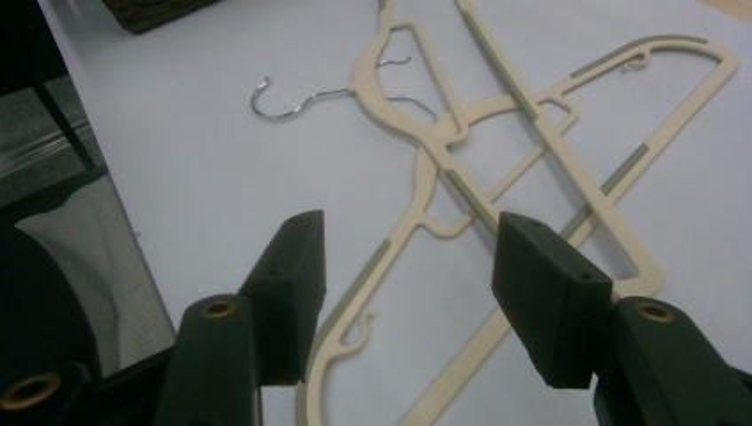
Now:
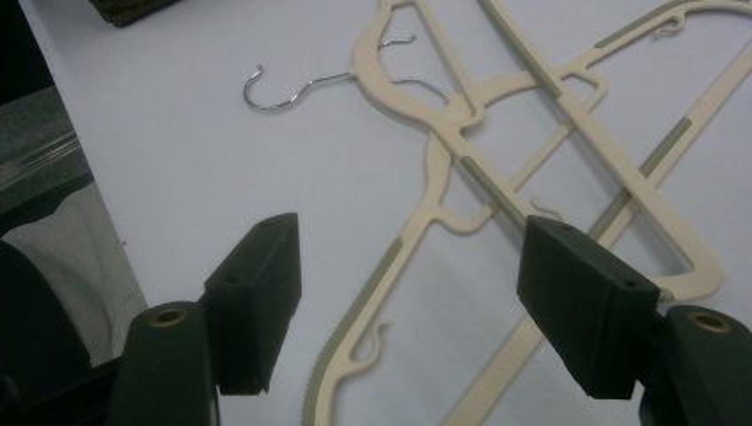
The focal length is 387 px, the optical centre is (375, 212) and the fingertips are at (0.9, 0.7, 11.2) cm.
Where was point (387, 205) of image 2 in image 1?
[378, 209]
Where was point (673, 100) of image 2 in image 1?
[634, 128]
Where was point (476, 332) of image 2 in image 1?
[451, 324]
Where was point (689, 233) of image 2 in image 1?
[638, 244]
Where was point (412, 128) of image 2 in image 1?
[403, 142]
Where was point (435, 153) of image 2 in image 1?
[423, 165]
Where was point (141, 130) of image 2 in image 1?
[154, 131]
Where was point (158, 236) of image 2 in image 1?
[170, 230]
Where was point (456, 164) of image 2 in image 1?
[441, 176]
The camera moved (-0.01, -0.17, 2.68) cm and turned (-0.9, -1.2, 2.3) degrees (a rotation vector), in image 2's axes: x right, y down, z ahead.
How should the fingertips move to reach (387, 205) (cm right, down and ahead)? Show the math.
Same point in image 1: (378, 209)
Lens distortion: small
Corrected for the turn = (378, 209) rotated by (0.9, 1.2, -2.3) degrees = (386, 203)
Disparity in y = 203 - 205 = -2 px, too small to triangulate
Depth by eye ~ 22.3 cm
Right of the camera = (x - centre x) * depth / focal length = (387 - 375) * 22.3 / 387 = 0.7 cm
Down from the camera = (y - centre y) * depth / focal length = (205 - 212) * 22.3 / 387 = -0.4 cm
Offset = (right, down, depth) - fingertips = (0.7, -0.4, 22.3) - (0.9, 0.7, 11.2) = (-0.2, -1.1, 11.1) cm
Is that point where the fingertips would close? no
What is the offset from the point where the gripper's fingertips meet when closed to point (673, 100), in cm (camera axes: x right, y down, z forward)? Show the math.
Same point in image 1: (634, 128)
Lens distortion: small
Corrected for the turn = (634, 128) rotated by (0.9, 1.2, -2.3) degrees = (643, 110)
Disparity in x = 643 - 673 = -30 px
Pixels from centre = 643 - 375 = 268 px
Depth = (focal length * move right - pixels from centre * move ahead) / disparity = (387 * (-0.01) - 268 * 2.68) / (-30) = (-3.87 - 718.24) / (-30) = -722.11 / (-30) = 24.1 cm
Right of the camera ~ 18.8 cm
Down from the camera ~ -7.1 cm
Offset = (right, down, depth) - fingertips = (18.8, -7.1, 24.1) - (0.9, 0.7, 11.2) = (17.9, -7.8, 12.9) cm
Is that point where the fingertips would close? no
